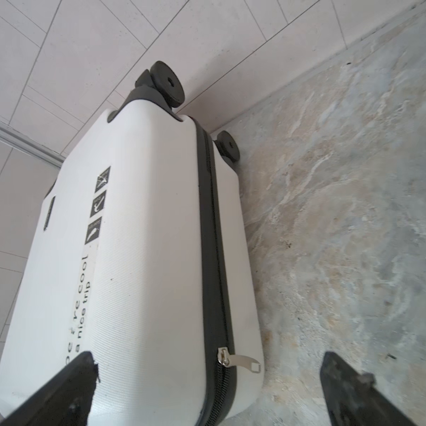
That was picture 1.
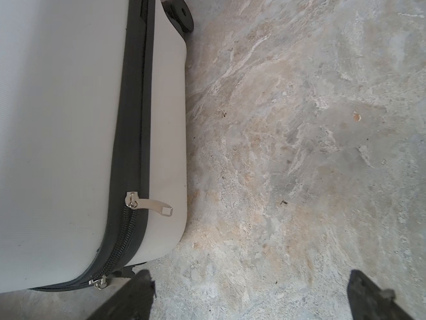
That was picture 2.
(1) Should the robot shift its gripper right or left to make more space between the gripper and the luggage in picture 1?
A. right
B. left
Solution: A
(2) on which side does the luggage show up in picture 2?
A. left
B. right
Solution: A
